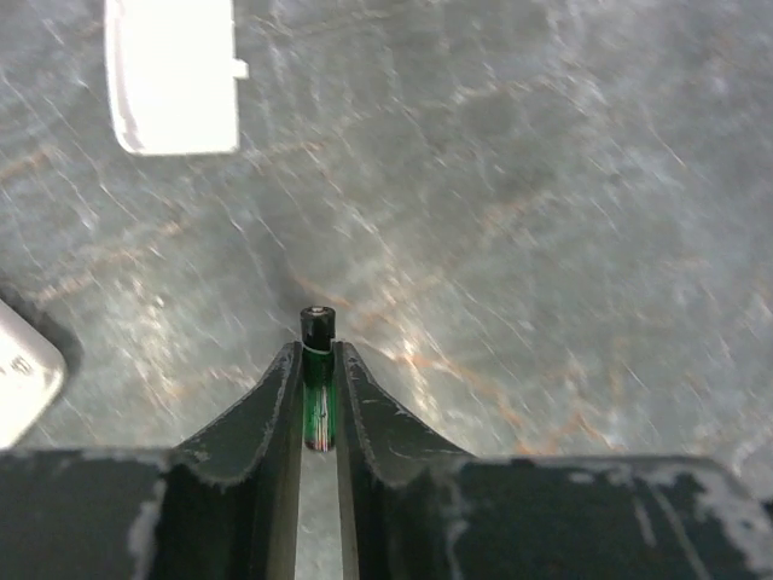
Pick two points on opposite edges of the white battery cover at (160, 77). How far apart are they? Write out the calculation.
Physical size ≈ 4.2 cm
Opposite edges: (106, 77), (248, 77)
Size in the image = 248 - 106 = 142 px
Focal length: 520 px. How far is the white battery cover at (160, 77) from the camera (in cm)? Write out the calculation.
Distance from the camera = focal length * physical size / size in the image = 520 * 4.2 / 142 = 15.4 cm
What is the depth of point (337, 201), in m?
0.166
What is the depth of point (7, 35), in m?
0.155
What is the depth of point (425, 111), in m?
0.165
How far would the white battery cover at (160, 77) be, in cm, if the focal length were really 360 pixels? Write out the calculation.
Distance from the camera = focal length * physical size / size in the image = 360 * 4.2 / 142 = 10.6 cm
